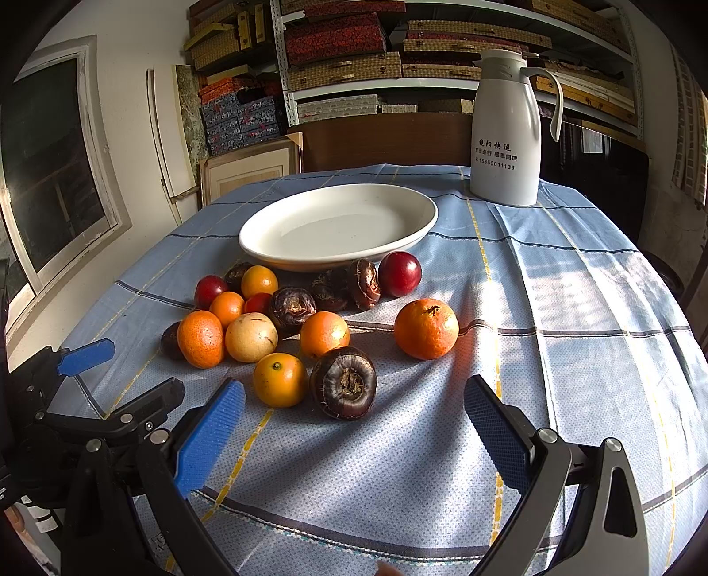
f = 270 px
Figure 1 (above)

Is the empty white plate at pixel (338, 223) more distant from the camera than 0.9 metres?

No.

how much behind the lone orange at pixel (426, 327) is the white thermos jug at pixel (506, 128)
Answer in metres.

0.162 metres.

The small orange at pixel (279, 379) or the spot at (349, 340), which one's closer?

The small orange at pixel (279, 379).

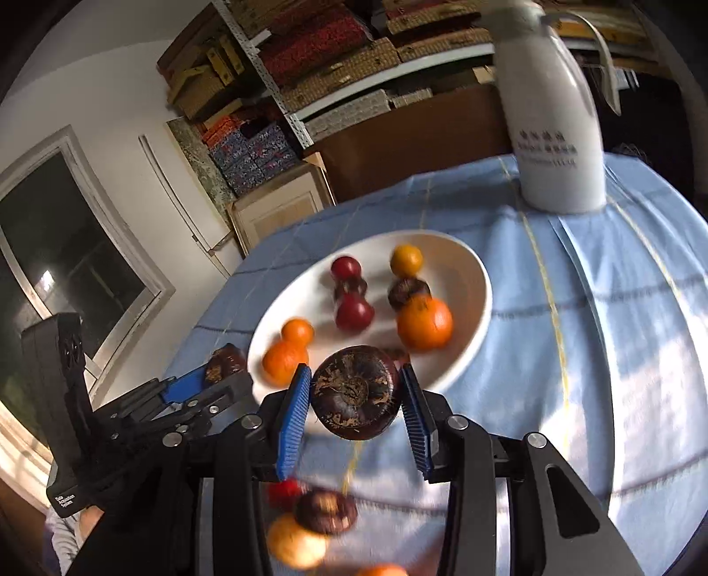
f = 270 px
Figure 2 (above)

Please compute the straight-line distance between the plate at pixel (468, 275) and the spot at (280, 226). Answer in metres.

1.234 metres.

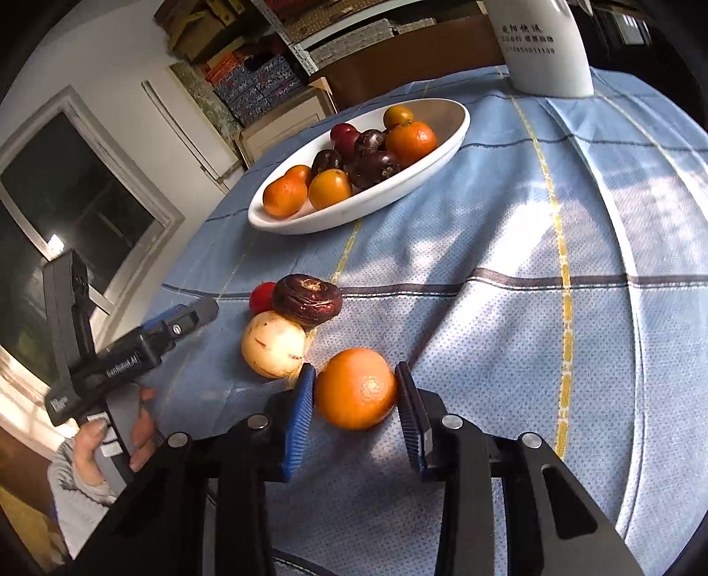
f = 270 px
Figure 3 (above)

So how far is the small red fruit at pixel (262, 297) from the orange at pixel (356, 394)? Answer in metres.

0.117 metres.

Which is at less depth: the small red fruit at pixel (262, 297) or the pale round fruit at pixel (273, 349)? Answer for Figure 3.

The pale round fruit.

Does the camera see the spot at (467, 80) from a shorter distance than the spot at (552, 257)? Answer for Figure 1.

No.

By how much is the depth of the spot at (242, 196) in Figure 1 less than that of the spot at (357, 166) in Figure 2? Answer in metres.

0.483 metres.

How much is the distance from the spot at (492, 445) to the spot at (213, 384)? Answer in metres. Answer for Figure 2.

0.178 metres.

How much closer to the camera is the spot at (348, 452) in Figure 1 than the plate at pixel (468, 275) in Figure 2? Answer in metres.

0.099 metres.

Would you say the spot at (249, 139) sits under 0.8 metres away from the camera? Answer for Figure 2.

No.

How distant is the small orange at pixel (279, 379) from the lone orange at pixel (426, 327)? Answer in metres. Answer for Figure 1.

0.097 metres.

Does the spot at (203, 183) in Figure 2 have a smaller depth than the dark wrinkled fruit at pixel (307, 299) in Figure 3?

No.

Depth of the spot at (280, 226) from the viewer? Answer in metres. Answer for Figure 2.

1.313 metres.

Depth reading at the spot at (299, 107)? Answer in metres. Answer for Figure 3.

1.020 metres.

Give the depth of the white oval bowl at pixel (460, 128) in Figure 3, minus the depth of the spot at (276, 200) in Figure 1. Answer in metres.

-0.370 metres.

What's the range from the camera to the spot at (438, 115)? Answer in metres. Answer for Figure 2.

0.849 metres.

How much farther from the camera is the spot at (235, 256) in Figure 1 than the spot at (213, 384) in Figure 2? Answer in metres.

0.186 metres.

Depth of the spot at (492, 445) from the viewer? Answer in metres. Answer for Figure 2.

0.067 metres.

